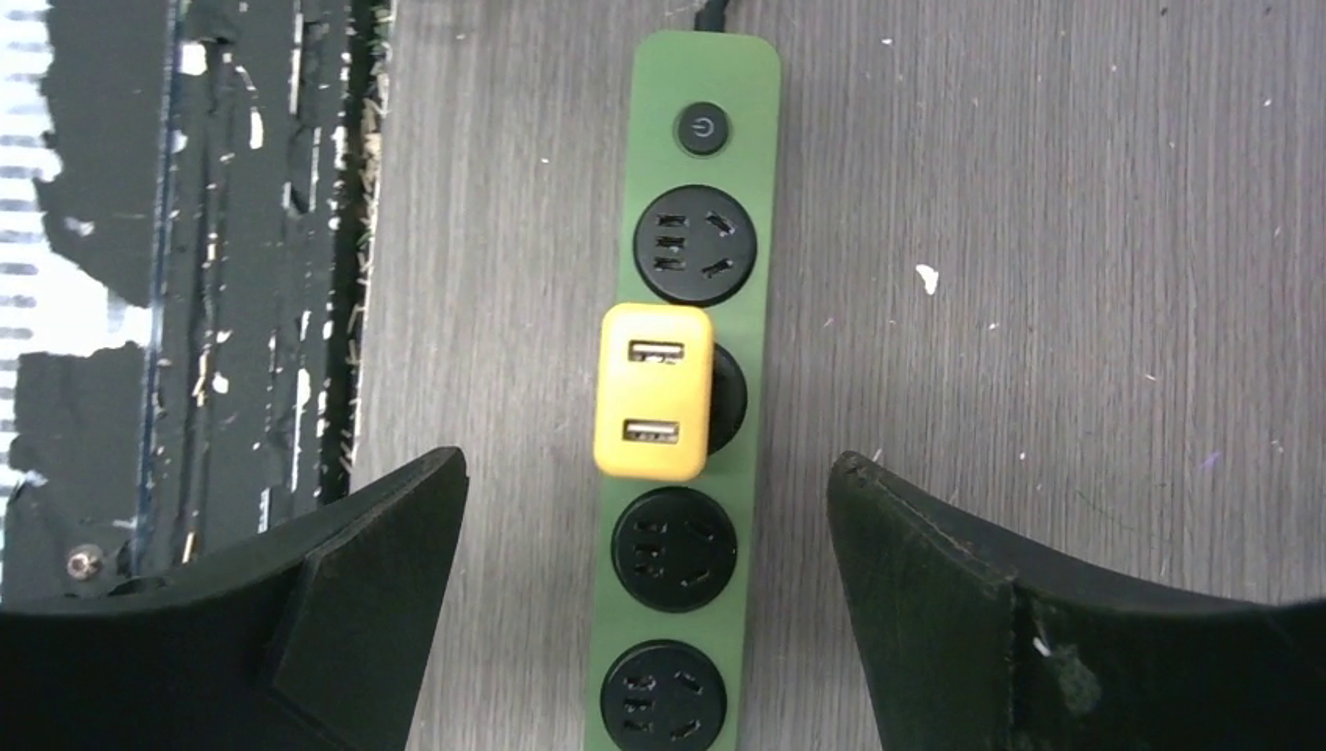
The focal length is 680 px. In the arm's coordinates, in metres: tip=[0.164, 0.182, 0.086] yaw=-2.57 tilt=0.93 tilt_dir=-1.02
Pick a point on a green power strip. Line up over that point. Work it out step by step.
Green power strip: pixel (706, 144)
Where the gripper would land: (641, 465)
Error right in the picture ≈ 0.019 m
Error up in the picture ≈ 0.091 m
Picture right, in the arm's axes = (cos(yaw), sin(yaw)) = (cos(-2.57), sin(-2.57)) = (-0.841, -0.541)
Picture up, in the arm's axes = (-sin(yaw), cos(yaw)) = (0.541, -0.841)
Move = error right * picture right + error up * picture up = 0.019 * (-0.841, -0.541) + 0.091 * (0.541, -0.841) = (0.033, -0.087) m
Goal = tip + move = (0.164, 0.182) + (0.033, -0.087) = (0.197, 0.095) m
Distance to move = sqrt(0.033^2 + (-0.087)^2) = 0.093 m
Lined up before moving (within 0.02 m)? 0.093 >= 0.02, so no
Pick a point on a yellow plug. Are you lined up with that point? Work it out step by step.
Yellow plug: pixel (655, 351)
Where the gripper would land: (641, 465)
Error right in the picture ≈ 0.003 m
Error up in the picture ≈ 0.025 m
Picture right, in the arm's axes = (cos(yaw), sin(yaw)) = (cos(-2.57), sin(-2.57)) = (-0.841, -0.541)
Picture up, in the arm's axes = (-sin(yaw), cos(yaw)) = (0.541, -0.841)
Move = error right * picture right + error up * picture up = 0.003 * (-0.841, -0.541) + 0.025 * (0.541, -0.841) = (0.011, -0.023) m
Goal = tip + move = (0.164, 0.182) + (0.011, -0.023) = (0.175, 0.159) m
Distance to move = sqrt(0.011^2 + (-0.023)^2) = 0.025 m
Lined up (within 0.02 m)? 0.025 >= 0.02, so no
